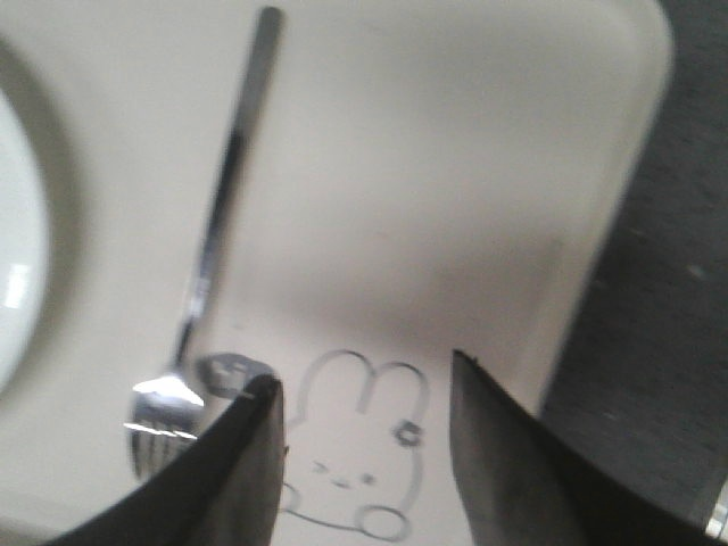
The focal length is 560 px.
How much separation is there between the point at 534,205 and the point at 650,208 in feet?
0.15

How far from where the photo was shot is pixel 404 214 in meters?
0.21

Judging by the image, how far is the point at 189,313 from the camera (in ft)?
0.70

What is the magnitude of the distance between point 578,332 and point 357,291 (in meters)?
0.09

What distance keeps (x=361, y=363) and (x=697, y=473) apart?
0.14 meters

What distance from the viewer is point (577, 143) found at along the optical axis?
211mm

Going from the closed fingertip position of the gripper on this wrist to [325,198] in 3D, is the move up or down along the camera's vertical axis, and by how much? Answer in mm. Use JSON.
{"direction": "up", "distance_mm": 55}

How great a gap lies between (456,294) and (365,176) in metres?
0.06

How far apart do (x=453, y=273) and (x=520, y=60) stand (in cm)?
8.2

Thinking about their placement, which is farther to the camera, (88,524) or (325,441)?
(325,441)

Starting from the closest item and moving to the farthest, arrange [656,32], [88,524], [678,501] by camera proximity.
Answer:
[88,524] < [656,32] < [678,501]

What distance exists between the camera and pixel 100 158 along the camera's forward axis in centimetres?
20.6

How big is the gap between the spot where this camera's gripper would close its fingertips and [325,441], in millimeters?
110

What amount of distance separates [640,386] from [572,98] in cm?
11.5

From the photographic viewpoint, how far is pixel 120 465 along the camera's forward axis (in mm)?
217

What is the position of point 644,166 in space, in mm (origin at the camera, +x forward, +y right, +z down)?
(215, 108, -35)

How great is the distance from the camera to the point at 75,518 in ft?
0.71

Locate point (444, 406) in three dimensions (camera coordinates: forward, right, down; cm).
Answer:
(21.9, 3.3, 5.7)

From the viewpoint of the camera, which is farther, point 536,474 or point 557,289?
point 557,289

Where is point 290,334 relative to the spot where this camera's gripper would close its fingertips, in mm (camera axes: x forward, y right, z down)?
(98, -30, -3)

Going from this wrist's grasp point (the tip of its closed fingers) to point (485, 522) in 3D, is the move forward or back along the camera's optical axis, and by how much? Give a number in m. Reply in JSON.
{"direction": "back", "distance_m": 0.022}

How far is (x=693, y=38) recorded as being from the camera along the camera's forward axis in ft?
0.70

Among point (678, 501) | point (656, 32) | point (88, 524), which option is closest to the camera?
point (88, 524)

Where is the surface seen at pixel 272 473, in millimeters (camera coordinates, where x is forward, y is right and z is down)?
(101, -16, 38)

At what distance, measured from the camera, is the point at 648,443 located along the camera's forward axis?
225 mm

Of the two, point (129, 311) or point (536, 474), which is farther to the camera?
point (129, 311)

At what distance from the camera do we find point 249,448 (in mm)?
86
